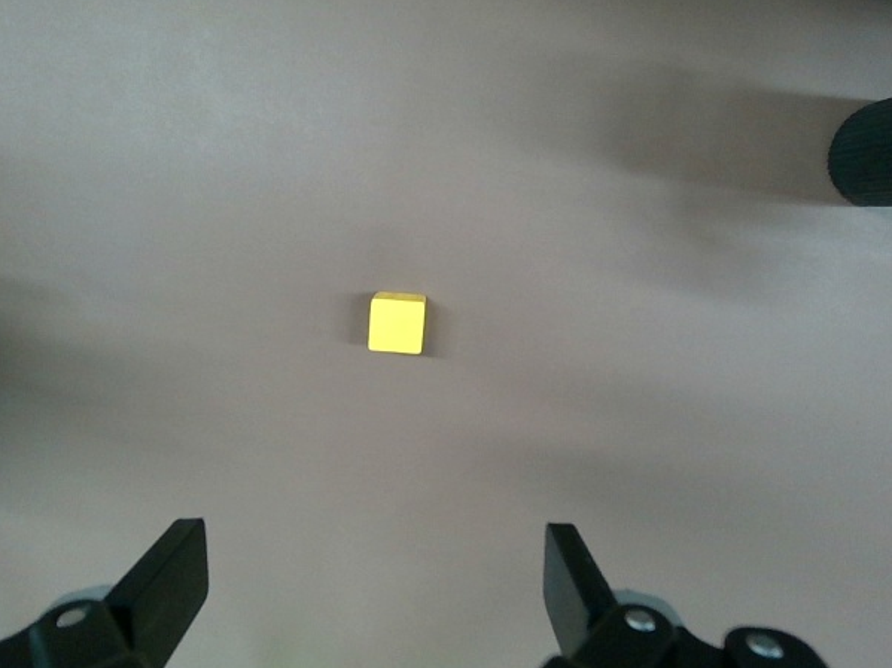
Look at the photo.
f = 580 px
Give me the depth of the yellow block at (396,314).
The yellow block at (396,314) sits about 0.530 meters away.

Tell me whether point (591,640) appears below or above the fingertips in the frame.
Point (591,640) appears below the fingertips in the frame.

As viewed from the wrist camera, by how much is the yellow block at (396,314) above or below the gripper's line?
0.029 meters up relative to the gripper axis.

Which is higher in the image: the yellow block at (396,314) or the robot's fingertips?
The yellow block at (396,314) is higher in the image.

